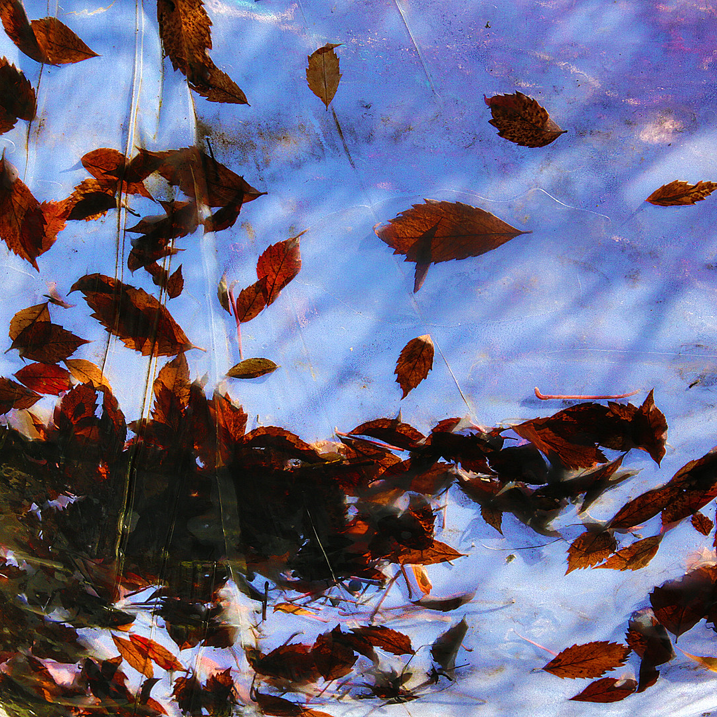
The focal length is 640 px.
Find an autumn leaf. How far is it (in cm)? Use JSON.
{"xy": [445, 232], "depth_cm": 30.6}
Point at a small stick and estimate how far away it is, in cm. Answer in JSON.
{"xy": [581, 397], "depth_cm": 32.1}
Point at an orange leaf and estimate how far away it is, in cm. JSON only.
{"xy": [133, 316], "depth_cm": 34.1}
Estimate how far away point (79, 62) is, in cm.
31.2
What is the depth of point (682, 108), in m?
0.278
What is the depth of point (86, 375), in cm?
35.0
